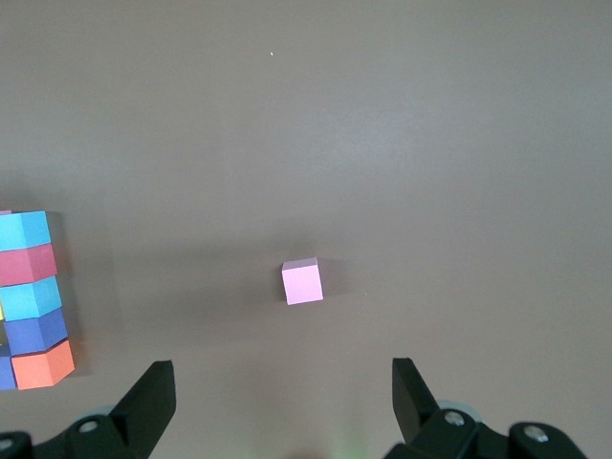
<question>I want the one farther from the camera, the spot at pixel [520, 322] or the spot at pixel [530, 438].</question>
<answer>The spot at pixel [520, 322].</answer>
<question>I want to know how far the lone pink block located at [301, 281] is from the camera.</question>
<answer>61.1cm.</answer>
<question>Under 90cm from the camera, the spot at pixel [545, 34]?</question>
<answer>Yes.</answer>
